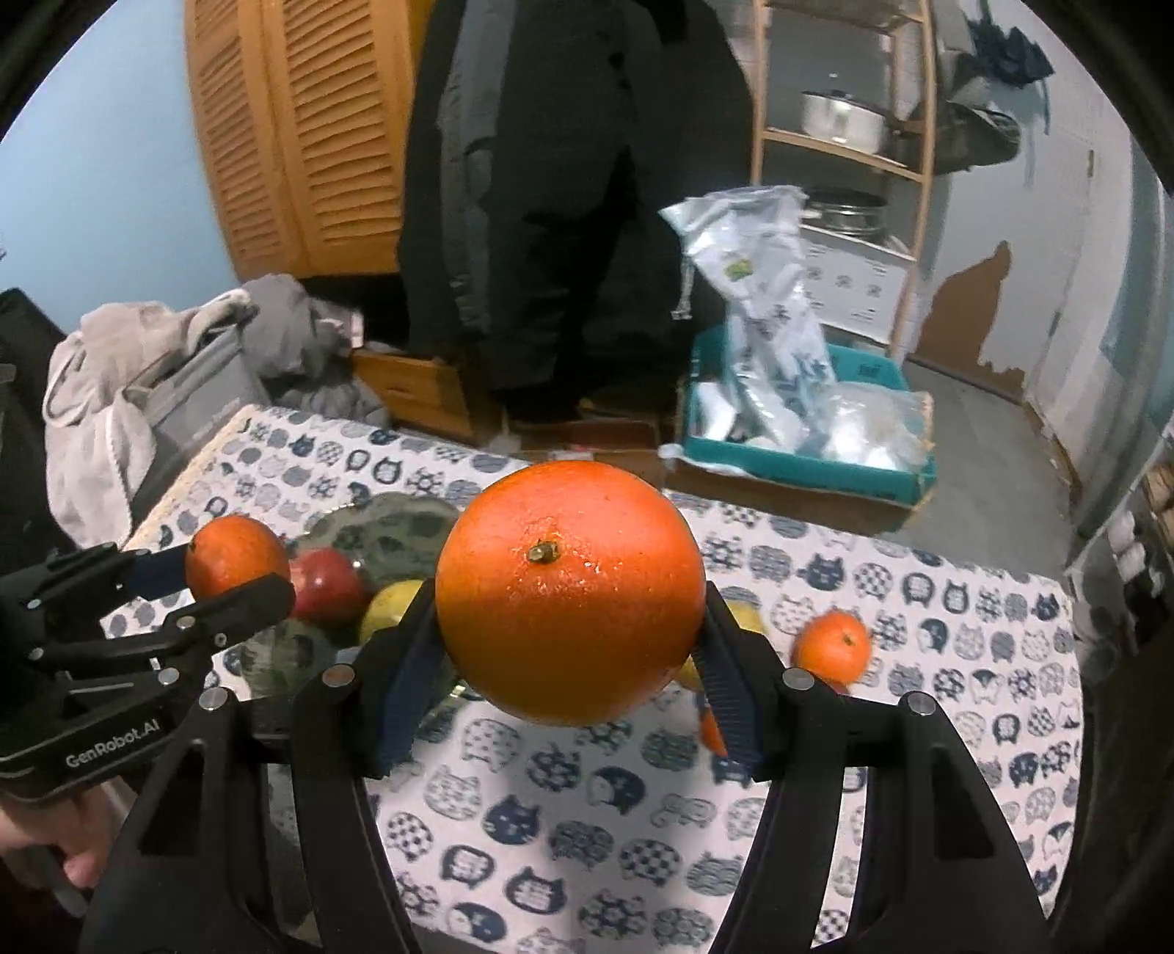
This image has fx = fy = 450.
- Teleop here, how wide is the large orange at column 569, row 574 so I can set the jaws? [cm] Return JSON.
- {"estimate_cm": 5.9}
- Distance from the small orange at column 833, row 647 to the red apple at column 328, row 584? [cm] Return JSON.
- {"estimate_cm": 39.8}
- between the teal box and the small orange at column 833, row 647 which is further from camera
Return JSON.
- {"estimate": "teal box"}
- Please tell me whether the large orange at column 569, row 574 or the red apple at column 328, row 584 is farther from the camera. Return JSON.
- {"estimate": "red apple"}
